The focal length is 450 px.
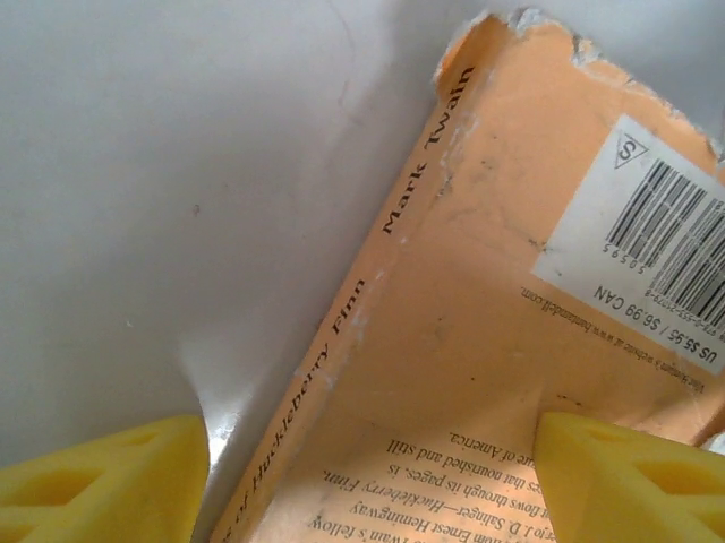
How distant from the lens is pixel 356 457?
8.3cm

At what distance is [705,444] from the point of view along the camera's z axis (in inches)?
4.19

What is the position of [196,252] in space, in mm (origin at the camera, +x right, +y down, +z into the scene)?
(-31, -3, 82)

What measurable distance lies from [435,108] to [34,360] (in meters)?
0.087

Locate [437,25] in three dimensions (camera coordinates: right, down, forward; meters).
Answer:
(0.014, -0.046, 0.083)

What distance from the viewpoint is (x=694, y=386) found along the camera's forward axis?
99 millimetres

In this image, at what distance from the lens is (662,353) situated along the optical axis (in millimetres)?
94

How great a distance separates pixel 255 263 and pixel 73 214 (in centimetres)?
3.1

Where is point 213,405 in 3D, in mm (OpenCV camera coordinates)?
(-31, 28, 91)

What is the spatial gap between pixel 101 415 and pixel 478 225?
3.12 inches

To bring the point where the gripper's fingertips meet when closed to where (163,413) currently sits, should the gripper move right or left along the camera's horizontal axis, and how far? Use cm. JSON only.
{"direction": "left", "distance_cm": 4.1}

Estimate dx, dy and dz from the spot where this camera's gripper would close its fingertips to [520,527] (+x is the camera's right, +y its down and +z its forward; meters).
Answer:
(0.034, 0.023, 0.005)

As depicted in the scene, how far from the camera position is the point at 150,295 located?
0.082 meters

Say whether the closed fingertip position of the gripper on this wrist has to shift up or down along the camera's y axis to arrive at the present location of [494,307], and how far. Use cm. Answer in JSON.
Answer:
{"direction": "up", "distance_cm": 2.8}

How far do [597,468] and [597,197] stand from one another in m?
0.046

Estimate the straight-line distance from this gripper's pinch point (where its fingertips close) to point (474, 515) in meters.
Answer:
0.028

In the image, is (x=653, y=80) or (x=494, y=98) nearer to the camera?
(x=494, y=98)

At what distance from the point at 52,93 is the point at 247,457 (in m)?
0.077

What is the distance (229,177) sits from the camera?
8.0cm

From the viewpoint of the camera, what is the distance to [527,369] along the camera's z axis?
0.087m

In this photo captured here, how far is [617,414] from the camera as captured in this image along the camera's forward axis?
0.096 meters

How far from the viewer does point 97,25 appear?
2.68 inches

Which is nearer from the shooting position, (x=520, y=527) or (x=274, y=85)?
(x=274, y=85)

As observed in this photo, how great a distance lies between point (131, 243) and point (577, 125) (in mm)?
80
